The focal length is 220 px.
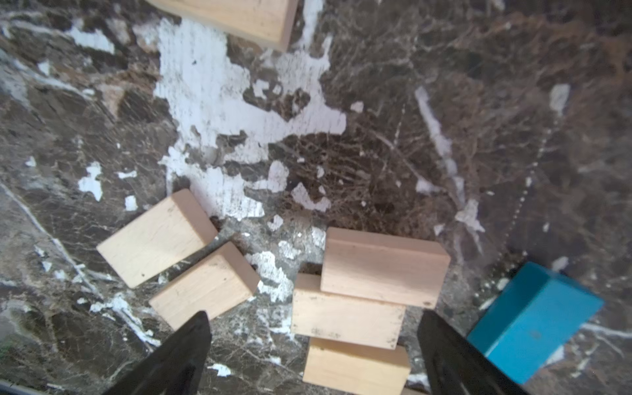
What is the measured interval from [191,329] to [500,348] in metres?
0.150

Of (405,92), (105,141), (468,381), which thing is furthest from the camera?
(105,141)

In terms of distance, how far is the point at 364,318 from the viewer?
120 mm

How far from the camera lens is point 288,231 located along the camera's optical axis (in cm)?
12.6

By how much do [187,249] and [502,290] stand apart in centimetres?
17.4

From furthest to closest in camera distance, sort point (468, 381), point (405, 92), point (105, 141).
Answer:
1. point (105, 141)
2. point (405, 92)
3. point (468, 381)

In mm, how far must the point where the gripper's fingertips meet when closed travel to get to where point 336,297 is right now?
26

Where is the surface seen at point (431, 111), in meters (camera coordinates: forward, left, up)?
(0.101, -0.053, 0.037)

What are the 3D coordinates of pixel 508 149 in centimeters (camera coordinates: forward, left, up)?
(10.2, -9.0, 2.1)

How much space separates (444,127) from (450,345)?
8.3 centimetres

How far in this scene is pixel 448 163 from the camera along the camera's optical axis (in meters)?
0.107

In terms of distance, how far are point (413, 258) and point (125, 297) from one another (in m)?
0.187

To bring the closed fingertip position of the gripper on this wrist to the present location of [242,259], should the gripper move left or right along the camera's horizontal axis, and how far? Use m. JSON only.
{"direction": "left", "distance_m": 0.042}

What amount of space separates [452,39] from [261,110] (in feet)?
0.287

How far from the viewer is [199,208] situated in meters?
0.123

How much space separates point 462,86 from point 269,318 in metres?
0.160

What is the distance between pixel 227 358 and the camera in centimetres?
16.1

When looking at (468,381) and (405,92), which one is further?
(405,92)

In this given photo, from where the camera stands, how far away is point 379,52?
96mm

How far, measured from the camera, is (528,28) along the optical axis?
0.088 meters

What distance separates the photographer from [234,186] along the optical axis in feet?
0.395

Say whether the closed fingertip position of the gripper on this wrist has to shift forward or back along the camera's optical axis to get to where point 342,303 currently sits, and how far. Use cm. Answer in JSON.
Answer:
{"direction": "forward", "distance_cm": 2.4}

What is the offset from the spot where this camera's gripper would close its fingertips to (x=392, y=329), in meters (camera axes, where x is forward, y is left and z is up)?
(0.025, -0.042, -0.016)

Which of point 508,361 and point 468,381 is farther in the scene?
point 508,361

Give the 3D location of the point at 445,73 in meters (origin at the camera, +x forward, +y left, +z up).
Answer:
(0.096, -0.057, 0.050)

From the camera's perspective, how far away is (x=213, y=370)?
0.166 m
